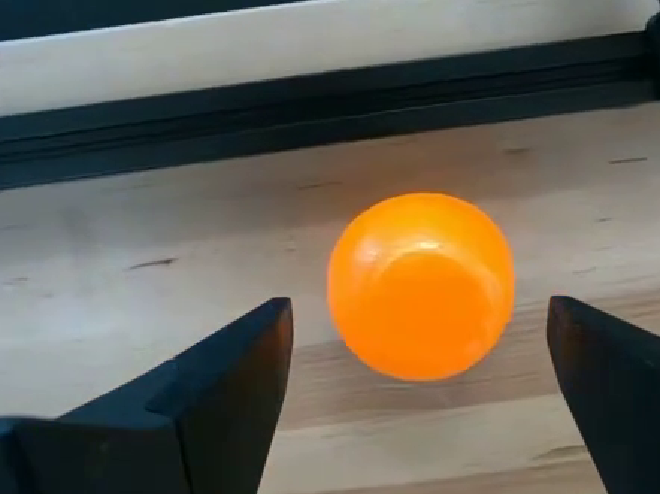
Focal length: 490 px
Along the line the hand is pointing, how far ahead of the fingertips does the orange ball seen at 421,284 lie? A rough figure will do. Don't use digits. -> one centimetre
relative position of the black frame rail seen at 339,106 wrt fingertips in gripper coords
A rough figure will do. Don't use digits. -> left by two centimetres, up by four centimetres, forward by five centimetres
